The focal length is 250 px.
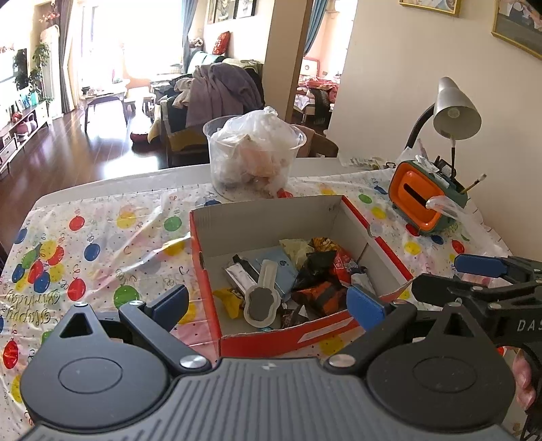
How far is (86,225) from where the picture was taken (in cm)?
45.1

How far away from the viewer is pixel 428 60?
0.689 meters

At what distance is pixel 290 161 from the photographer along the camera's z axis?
1.883ft

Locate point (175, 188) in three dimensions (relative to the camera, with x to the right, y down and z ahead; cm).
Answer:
(-22.6, -9.2, 58.6)

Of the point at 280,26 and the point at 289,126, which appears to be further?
the point at 280,26

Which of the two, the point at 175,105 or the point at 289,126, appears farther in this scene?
the point at 175,105

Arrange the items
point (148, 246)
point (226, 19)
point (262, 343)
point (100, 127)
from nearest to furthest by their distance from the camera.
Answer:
point (262, 343), point (148, 246), point (226, 19), point (100, 127)

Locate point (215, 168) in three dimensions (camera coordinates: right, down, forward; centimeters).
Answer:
(-12.3, -13.5, 56.9)

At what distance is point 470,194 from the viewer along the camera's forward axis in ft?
2.317

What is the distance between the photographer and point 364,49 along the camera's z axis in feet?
3.087

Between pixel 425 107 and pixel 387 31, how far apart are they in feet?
1.361

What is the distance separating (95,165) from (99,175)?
238 mm

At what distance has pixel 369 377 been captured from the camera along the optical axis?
0.051 meters

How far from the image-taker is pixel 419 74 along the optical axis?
751mm

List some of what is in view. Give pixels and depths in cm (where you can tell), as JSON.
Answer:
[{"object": "grey lamp", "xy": [456, 109]}, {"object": "white spoon-shaped packet", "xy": [263, 295], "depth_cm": 37.0}, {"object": "tablecloth", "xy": [102, 244], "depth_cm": 42.3}, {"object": "red cardboard box", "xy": [354, 233], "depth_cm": 43.9}]

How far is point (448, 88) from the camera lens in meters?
0.466

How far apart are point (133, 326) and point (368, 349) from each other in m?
0.076

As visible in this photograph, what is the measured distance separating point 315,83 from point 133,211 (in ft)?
11.629
